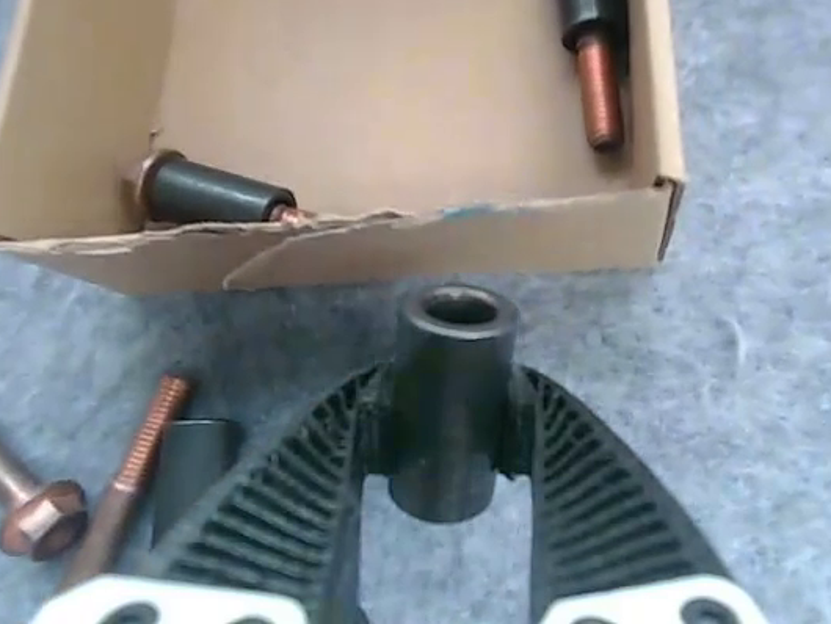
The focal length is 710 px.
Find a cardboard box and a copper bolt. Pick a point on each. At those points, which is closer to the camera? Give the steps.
Cardboard box: at (337, 36), depth ≈ 21.6 cm
Copper bolt: at (115, 513), depth ≈ 17.4 cm
Compare the depths: 17.4 < 21.6
Closer to the camera: copper bolt
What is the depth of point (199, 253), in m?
0.158
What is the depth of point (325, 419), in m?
0.108
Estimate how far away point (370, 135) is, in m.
0.202
